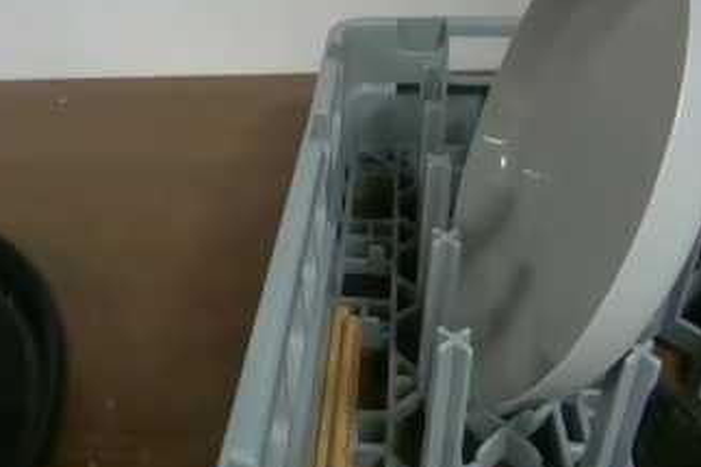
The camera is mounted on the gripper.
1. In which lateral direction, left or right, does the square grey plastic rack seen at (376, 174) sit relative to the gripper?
Right
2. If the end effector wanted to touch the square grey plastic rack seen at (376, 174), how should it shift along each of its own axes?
2.2 inches right / 4.9 inches down / 13.1 inches forward
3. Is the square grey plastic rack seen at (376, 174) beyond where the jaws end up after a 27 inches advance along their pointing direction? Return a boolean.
False
